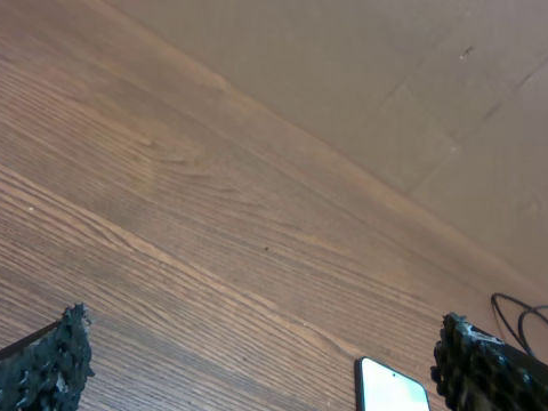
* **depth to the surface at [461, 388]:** 3.5 inches
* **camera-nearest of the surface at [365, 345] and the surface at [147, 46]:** The surface at [365, 345]
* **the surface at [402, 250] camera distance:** 20.5 inches
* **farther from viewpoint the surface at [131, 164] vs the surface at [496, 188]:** The surface at [496, 188]
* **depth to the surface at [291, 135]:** 22.9 inches
